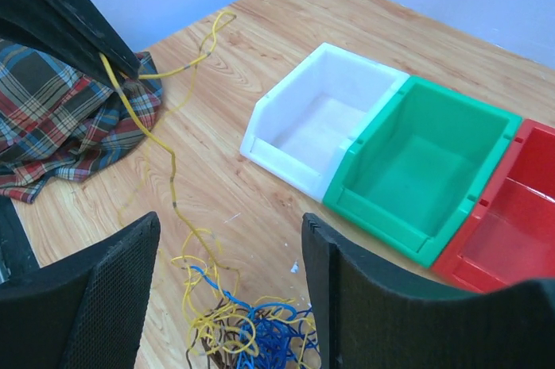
Find the distance between the red bin at (515,234) and the camera. No need to be exact. Spell it out.

thirty-six centimetres

sideways offset the white bin at (277,159) vs gripper
No need to be exact. Spell it out.

right: four centimetres

In which lateral direction, left or right, does the red bin at (515,234) sit relative to the gripper?

right

Quick one: fingertip distance to the green bin at (380,214)? No need to be exact. Spell it out.

twenty-four centimetres

How far does the TCP still need to travel forward to reach the level of the white bin at (277,159)? No need to be exact. Spell it out.

nineteen centimetres

